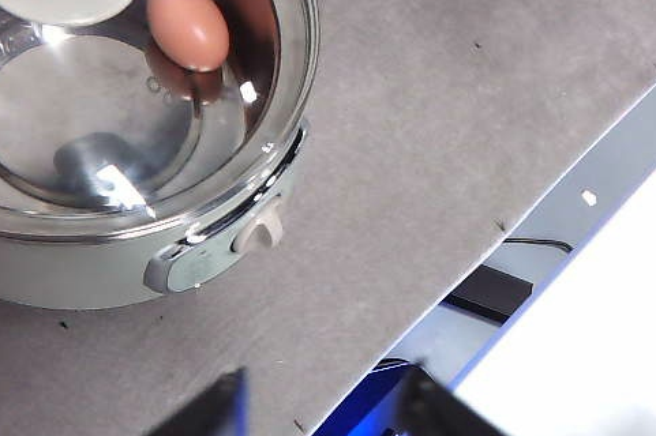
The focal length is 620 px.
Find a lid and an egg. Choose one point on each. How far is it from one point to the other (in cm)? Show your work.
Lid: pixel (29, 128), depth: about 37.0 cm
Egg: pixel (186, 22), depth: about 36.1 cm
Offset in the image plane: about 11.2 cm
Depth offset = 37.0 - 36.1 = 0.9 cm
Distance = sqrt(offset in the image plane^2 + depth offset^2) = sqrt(11.2^2 + 0.9^2) = 11.2 cm
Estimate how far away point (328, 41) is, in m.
0.49
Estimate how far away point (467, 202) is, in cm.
48.1
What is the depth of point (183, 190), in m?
0.30
